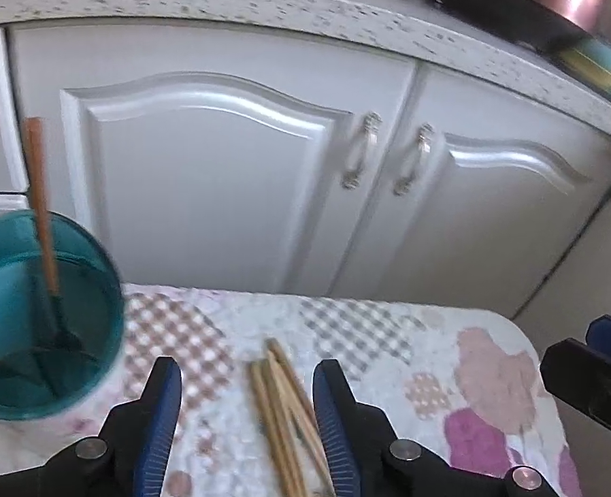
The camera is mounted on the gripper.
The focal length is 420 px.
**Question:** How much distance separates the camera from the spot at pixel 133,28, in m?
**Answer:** 0.344 m

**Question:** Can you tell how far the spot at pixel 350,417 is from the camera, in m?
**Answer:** 0.091 m

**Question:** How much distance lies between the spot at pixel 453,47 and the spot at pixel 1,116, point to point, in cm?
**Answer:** 49.4 cm

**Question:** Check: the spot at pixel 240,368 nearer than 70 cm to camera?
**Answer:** yes

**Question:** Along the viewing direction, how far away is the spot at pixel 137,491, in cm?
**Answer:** 6.4 cm

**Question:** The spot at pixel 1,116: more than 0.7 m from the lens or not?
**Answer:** no

